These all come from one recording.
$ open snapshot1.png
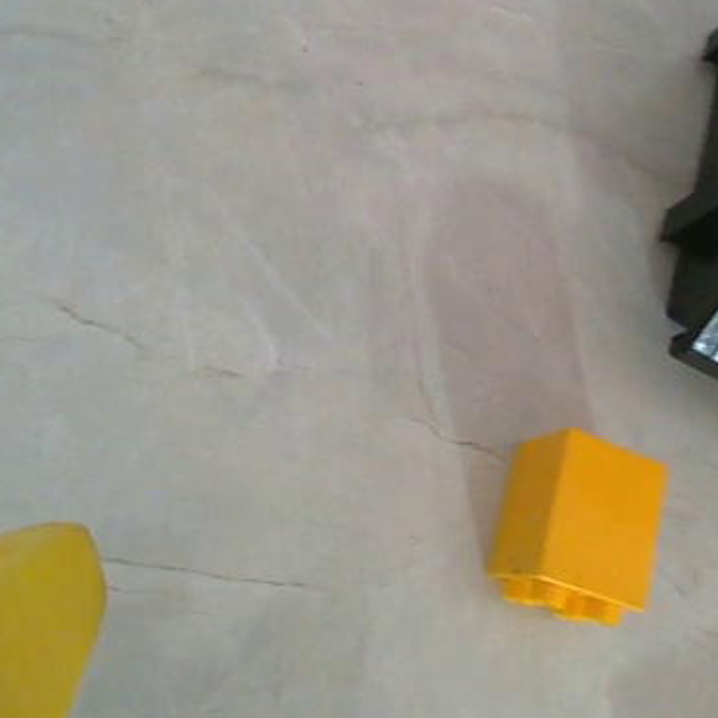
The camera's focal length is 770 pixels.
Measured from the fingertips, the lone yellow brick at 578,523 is 0.10 m away.
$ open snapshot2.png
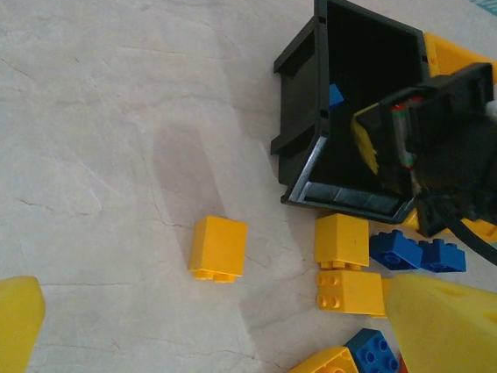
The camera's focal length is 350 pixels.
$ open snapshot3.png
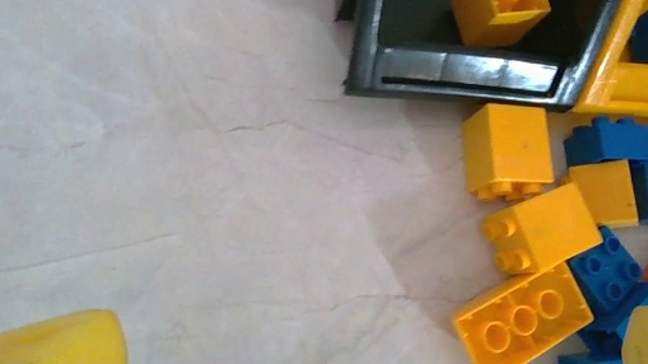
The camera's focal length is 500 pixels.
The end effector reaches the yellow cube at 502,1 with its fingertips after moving 0.07 m to the right, 0.03 m up and 0.19 m forward.
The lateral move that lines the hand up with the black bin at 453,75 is 0.04 m to the right.
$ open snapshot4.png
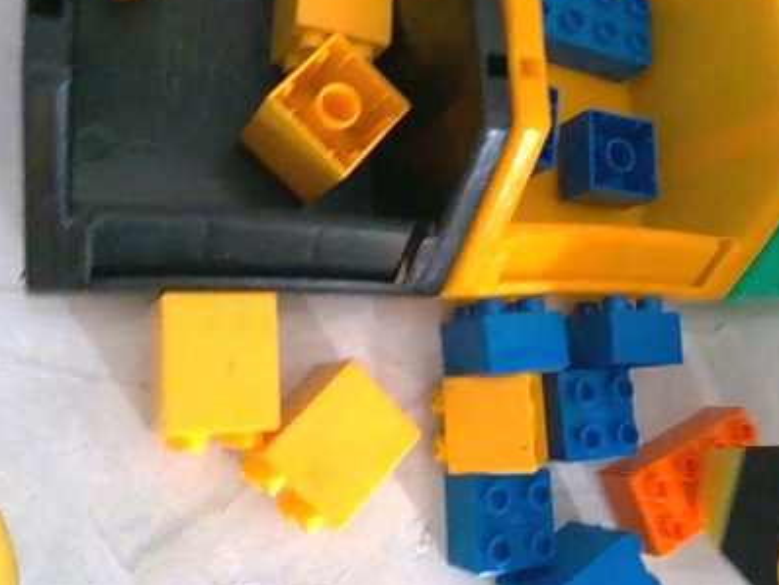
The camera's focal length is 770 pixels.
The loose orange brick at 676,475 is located 0.22 m from the end effector's fingertips.
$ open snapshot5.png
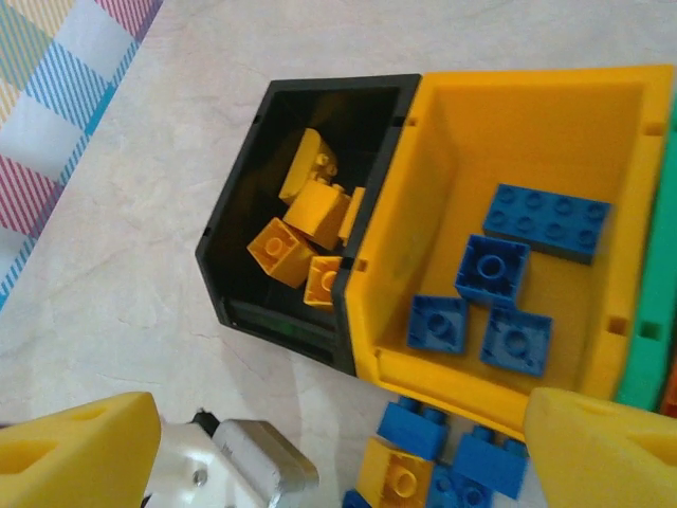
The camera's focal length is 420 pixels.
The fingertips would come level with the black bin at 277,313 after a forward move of 0.16 m.
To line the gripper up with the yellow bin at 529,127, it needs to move 0.11 m to the right.
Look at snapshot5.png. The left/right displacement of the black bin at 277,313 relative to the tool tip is 0.04 m to the left.
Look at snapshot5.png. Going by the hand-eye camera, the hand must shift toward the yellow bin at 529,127 up.
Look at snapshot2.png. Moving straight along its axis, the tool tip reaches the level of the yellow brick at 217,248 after 0.12 m.
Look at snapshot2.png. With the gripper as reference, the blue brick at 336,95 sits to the right.
